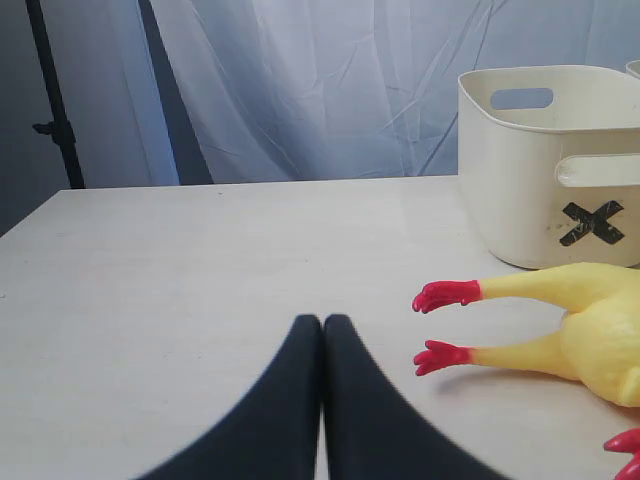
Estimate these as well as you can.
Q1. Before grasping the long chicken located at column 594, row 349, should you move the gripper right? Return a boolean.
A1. True

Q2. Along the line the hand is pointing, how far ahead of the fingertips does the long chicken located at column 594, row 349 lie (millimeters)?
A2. About 156 millimeters

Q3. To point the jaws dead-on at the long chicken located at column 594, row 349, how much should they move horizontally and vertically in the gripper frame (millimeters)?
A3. Right 167 millimeters, down 110 millimeters

